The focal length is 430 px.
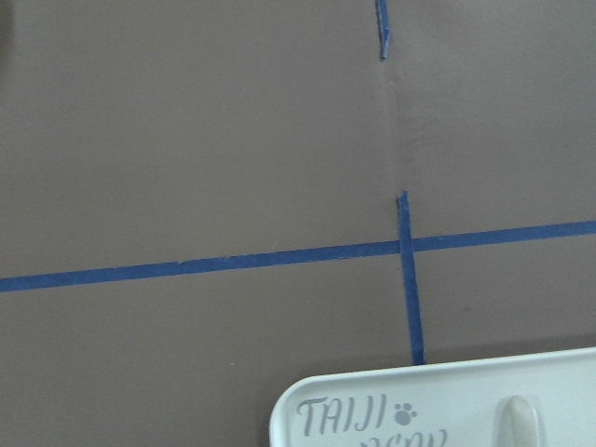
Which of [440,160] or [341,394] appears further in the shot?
[440,160]

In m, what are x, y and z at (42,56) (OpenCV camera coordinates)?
(-0.193, -0.128, 0.325)

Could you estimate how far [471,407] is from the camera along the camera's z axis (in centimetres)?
31.1

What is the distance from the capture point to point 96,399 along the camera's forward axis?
0.304 m

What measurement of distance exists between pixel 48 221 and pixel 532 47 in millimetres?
392

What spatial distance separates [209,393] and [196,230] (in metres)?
0.117

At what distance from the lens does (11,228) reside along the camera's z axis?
0.312 metres

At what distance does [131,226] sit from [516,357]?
294 mm

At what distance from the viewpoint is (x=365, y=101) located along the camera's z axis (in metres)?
0.332

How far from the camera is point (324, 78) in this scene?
333 mm

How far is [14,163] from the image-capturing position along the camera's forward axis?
12.47 inches

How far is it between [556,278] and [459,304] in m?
0.077

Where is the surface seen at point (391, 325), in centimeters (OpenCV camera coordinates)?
(6.8, 7.3, 31.7)

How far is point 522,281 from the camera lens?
324 millimetres

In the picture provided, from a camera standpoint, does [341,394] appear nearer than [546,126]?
Yes

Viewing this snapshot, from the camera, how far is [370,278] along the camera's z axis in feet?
1.050

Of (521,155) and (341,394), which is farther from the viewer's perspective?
(521,155)

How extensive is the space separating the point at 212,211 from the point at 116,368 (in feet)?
0.425

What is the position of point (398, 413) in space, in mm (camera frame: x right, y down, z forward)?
(71, 133, 307)

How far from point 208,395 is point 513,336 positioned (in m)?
0.227

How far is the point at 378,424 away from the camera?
30.6cm
